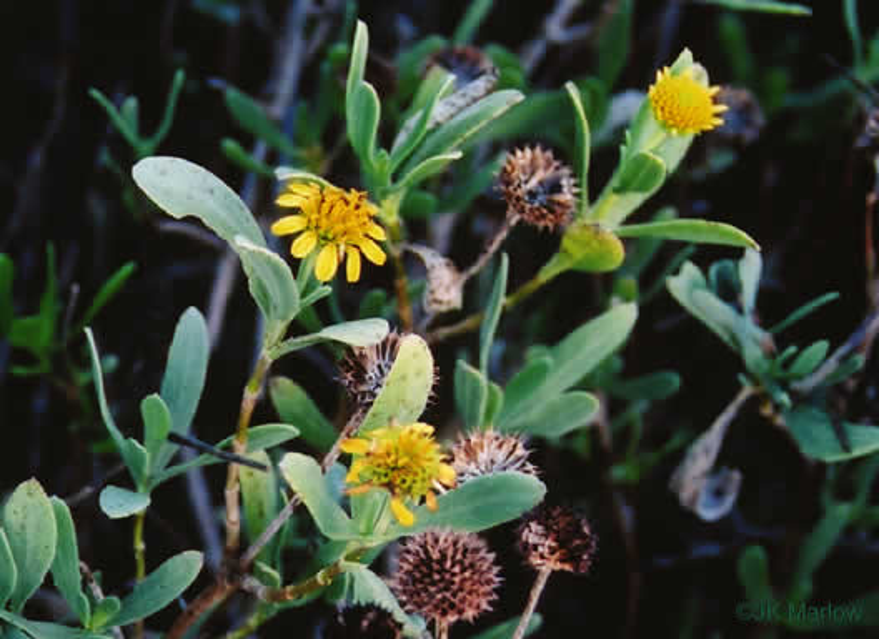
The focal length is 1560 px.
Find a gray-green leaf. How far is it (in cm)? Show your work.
Pixel: (478, 505)
Endpoints: (388, 531), (543, 485)
Apparent span = sqrt((543 - 388)**2 + (531 - 485)**2) = 162 px
Physical span ~ 3.4 cm
Distance from the camera = focal length * physical span / apparent span = 1560 * 3.4 / 162 = 32.7 cm
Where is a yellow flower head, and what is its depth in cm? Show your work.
Pixel: (398, 466)
Endpoints: (342, 446), (453, 485)
Apparent span = sqrt((453 - 342)**2 + (485 - 446)**2) = 118 px
Physical span ~ 2.4 cm
Distance from the camera = focal length * physical span / apparent span = 1560 * 2.4 / 118 = 31.7 cm
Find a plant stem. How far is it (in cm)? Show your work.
Pixel: (242, 450)
Endpoints: (227, 561), (263, 351)
Apparent span = sqrt((263 - 227)**2 + (561 - 351)**2) = 213 px
Physical span ~ 4.7 cm
Distance from the camera = focal length * physical span / apparent span = 1560 * 4.7 / 213 = 34.4 cm
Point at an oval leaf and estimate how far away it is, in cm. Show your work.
Pixel: (183, 376)
Endpoints: (162, 468), (197, 310)
Apparent span = sqrt((197 - 162)**2 + (468 - 310)**2) = 162 px
Physical span ~ 3.8 cm
Distance from the camera = focal length * physical span / apparent span = 1560 * 3.8 / 162 = 36.6 cm
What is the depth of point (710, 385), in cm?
51.6
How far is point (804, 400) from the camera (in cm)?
42.6
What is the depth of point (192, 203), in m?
0.32
